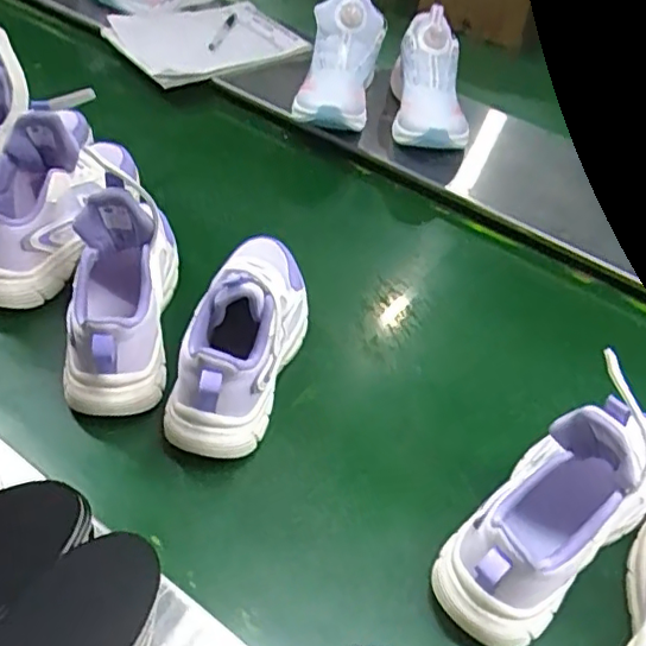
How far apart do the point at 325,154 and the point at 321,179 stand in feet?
0.11

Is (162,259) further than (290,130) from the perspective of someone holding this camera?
No

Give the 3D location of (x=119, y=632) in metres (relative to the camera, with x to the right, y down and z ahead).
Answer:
(-0.114, 0.173, 0.378)

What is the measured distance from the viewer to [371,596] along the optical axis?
48.9 centimetres

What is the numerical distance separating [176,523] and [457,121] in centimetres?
58.2

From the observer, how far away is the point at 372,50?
87.4 centimetres

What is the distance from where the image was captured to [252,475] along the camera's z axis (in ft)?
1.83

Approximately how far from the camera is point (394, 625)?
0.47 metres

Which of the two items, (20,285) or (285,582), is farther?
(20,285)

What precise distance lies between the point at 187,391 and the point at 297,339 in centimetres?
14.1

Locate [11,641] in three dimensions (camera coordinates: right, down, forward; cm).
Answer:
(-17.3, 17.7, 37.5)

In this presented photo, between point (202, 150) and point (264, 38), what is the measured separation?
0.26 metres

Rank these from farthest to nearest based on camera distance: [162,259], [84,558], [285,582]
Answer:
1. [162,259]
2. [285,582]
3. [84,558]

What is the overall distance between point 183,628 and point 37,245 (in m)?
0.36

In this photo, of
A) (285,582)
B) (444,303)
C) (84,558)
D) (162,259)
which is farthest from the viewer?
(444,303)

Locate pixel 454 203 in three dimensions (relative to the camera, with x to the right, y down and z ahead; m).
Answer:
(0.162, -0.147, 0.835)

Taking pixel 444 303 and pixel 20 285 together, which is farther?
pixel 444 303

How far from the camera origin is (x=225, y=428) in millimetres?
528

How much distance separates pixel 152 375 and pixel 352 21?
544 millimetres

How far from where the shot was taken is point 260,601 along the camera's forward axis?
48.0 cm

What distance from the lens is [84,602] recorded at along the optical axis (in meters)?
0.39

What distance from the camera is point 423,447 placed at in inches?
24.33

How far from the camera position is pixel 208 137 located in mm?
885
